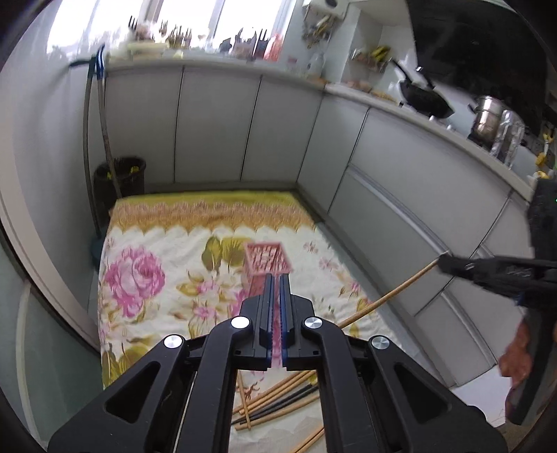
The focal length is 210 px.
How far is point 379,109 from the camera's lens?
0.792 metres

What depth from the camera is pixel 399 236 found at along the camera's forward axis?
80.2 cm

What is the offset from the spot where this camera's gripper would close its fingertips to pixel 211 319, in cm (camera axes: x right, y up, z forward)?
(-12.6, -13.8, 23.6)

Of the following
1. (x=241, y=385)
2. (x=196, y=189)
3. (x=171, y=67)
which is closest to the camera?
(x=241, y=385)

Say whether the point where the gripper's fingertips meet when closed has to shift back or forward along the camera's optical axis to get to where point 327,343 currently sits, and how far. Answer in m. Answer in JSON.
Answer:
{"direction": "back", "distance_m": 0.064}

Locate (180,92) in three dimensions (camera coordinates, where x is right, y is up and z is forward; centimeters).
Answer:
(-47.6, 65.4, 81.1)

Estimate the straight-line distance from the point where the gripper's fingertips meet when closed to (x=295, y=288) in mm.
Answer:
365

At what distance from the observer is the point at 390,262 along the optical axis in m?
0.854

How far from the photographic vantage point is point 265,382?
0.293 metres

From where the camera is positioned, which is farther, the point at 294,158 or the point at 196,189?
the point at 294,158

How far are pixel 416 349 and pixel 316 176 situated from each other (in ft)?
3.650

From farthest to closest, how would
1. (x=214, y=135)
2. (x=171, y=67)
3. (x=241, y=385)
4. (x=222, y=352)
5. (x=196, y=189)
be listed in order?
(x=196, y=189)
(x=214, y=135)
(x=171, y=67)
(x=241, y=385)
(x=222, y=352)

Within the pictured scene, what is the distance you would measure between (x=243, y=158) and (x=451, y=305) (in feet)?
4.190

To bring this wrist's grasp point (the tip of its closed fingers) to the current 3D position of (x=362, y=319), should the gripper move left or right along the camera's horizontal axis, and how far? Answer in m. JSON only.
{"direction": "right", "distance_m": 0.194}

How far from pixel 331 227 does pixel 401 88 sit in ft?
2.966

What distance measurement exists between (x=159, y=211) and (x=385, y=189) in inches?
34.23

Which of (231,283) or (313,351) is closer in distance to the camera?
(313,351)

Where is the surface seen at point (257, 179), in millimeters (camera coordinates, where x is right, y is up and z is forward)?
(-136, 312, 1350)

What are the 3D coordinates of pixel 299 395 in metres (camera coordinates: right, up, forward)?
(0.035, -0.282, 0.280)

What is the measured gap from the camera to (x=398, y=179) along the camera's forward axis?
779mm

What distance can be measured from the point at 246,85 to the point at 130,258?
972 mm

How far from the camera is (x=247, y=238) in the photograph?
1.858 ft

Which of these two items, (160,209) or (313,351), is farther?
(160,209)

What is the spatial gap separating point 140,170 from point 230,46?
1177mm

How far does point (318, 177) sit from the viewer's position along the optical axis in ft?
4.153

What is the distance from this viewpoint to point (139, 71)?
635mm

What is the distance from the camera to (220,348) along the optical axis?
0.208 ft
